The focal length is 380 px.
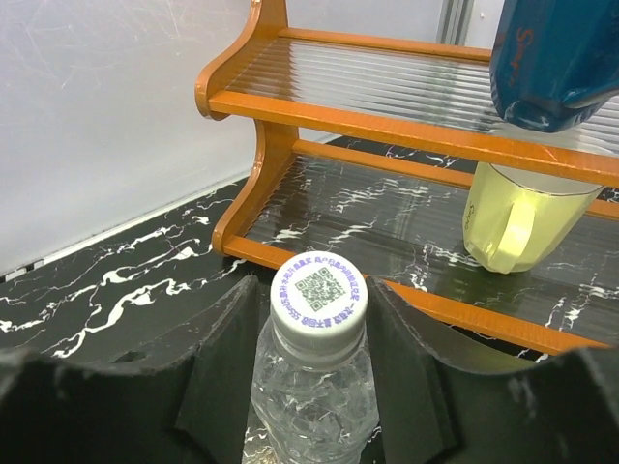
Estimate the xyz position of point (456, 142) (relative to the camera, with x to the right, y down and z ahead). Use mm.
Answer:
(91, -60, 242)

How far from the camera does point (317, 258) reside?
0.459ft

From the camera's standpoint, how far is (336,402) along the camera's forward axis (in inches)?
5.84

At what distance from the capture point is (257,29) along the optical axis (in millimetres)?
329

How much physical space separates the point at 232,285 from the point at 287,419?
0.756ft

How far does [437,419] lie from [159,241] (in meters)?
0.400

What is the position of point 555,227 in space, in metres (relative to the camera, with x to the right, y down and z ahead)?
(0.175, -0.006, 0.271)

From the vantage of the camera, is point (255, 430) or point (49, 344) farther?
point (49, 344)

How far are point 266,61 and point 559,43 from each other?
8.90 inches

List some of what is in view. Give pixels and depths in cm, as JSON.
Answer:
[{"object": "orange rack", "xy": [290, 101], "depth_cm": 28.5}, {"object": "white cap", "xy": [319, 298], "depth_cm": 12.8}]

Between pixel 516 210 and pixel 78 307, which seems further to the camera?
pixel 78 307

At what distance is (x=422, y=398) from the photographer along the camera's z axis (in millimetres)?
74

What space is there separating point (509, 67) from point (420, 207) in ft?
0.675

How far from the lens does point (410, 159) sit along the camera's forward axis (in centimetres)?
47.3

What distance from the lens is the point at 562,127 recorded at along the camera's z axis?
0.777ft

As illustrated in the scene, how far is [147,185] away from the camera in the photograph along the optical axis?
48.0cm

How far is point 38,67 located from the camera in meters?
0.345

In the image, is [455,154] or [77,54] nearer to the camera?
[455,154]
